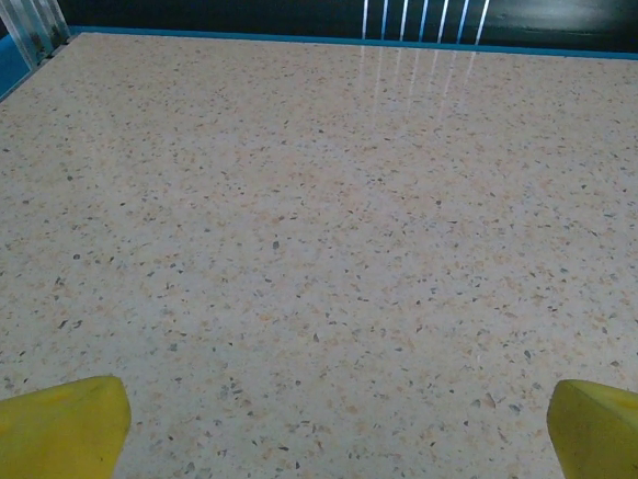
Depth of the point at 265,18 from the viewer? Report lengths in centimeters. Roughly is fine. 42 centimeters
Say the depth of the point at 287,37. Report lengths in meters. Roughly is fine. 0.41 meters
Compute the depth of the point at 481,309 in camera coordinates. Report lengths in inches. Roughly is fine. 8 inches
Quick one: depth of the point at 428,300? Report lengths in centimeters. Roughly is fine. 20 centimeters
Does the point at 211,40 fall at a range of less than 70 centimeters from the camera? Yes
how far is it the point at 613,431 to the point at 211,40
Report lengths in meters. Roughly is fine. 0.41 meters
